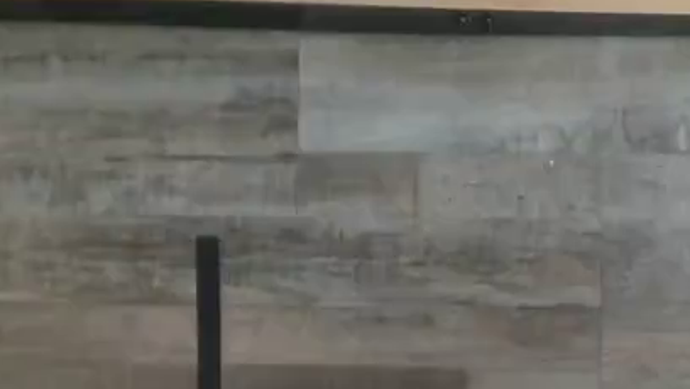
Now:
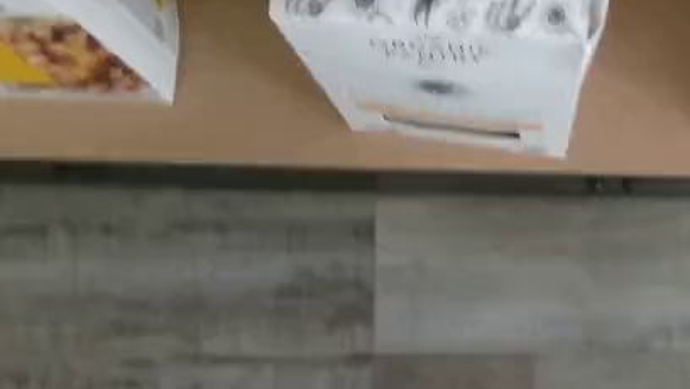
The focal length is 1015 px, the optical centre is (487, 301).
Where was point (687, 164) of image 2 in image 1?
[523, 0]
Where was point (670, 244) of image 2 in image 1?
[521, 71]
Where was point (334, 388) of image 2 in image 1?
[267, 178]
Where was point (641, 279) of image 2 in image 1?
[499, 98]
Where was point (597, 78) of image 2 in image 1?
out of view
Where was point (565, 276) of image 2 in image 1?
[442, 95]
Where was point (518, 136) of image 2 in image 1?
out of view
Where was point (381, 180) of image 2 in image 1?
[302, 20]
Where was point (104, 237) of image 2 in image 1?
[89, 63]
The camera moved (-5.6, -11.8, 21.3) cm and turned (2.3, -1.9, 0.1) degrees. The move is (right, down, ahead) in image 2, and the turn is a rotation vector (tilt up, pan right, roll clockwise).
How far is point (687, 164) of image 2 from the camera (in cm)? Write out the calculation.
Match in image 1: (523, 0)
Lens distortion: small
With the camera's turn undone = (523, 0) rotated by (-2.3, 1.9, -0.1) degrees = (556, 43)
Disparity in x = 556 - 687 = -131 px
Pixels from centre = 556 - 487 = 69 px
Depth = (focal length * move right - pixels from centre * move ahead) / disparity = (1015 * (-5.6) - 69 * 21.3) / (-131) = (-5684 - 1469.7) / (-131) = -7153.7 / (-131) = 54.6 cm
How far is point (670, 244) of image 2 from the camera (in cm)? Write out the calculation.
Match in image 1: (521, 71)
Lens distortion: small
With the camera's turn undone = (521, 71) rotated by (-2.3, 1.9, -0.1) degrees = (554, 113)
Disparity in y = 113 - 244 = -131 px
Pixels from centre = 113 - 301 = -188 px
Depth = (focal length * move down - pixels from centre * move ahead) / disparity = (1015 * (-11.8) - (-188) * 21.3) / (-131) = (-11977 - (-4004.4)) / (-131) = -7972.6 / (-131) = 60.9 cm
